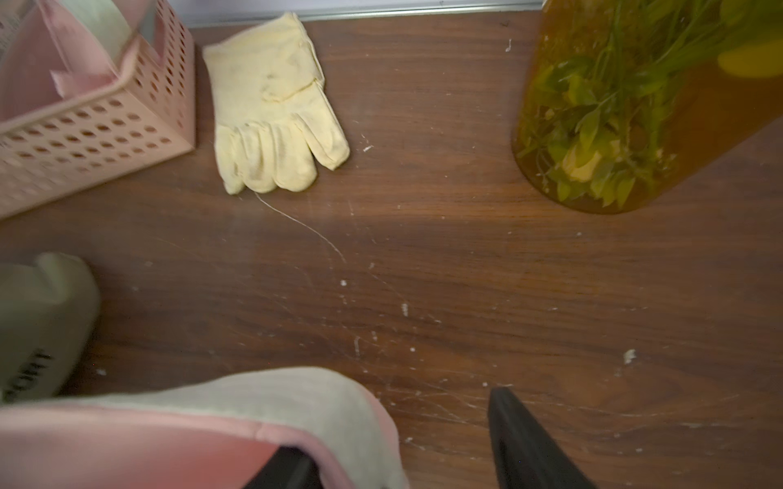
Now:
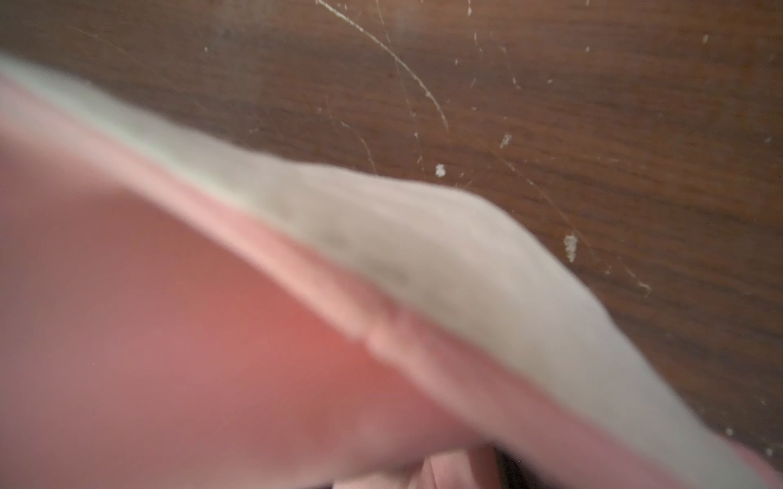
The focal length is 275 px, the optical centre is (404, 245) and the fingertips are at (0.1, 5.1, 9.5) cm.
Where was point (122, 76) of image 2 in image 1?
[172, 257]
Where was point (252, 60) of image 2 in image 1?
[249, 242]
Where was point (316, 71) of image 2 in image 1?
[282, 244]
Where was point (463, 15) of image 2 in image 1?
[349, 216]
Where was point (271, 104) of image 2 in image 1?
[258, 262]
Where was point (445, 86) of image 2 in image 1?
[343, 245]
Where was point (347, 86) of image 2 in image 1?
[297, 250]
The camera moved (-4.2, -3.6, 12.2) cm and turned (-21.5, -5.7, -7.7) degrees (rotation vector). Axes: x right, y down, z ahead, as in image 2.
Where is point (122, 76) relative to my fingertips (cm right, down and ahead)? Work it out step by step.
In image 1: (172, 257)
Lens distortion: small
Without the rotation = (172, 257) rotated by (21.5, 5.7, 7.7) degrees = (208, 123)
Parallax in x = 208 − 122 = 86 px
Pixels from centre = 208 − 404 = -196 px
Depth = (focal length × move right − pixels from centre × move ahead) / parallax = (275 × (-4.2) − (-196) × 12.2) / 86 = (-1155 − (-2391.2)) / 86 = 1236.2 / 86 = 14.4 cm
Right of the camera ≈ -14.9 cm
Down from the camera ≈ -8.3 cm
From the fingertips = (right, down, depth) − fingertips = (-14.9, -8.3, 14.4) − (0.1, 5.1, 9.5) = (-15.0, -13.4, 4.9) cm
Between the fingers? no
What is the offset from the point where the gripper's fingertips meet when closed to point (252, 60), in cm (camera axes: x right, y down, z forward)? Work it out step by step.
In image 1: (249, 242)
Lens distortion: small, but non-square pixels can throw off triangulation
Depth ≈ 13.4 cm
Right of the camera ≈ -7.5 cm
Down from the camera ≈ -8.5 cm
From the fingertips = (right, down, depth) − fingertips = (-7.5, -8.5, 13.4) − (0.1, 5.1, 9.5) = (-7.6, -13.6, 3.9) cm
Between the fingers? no
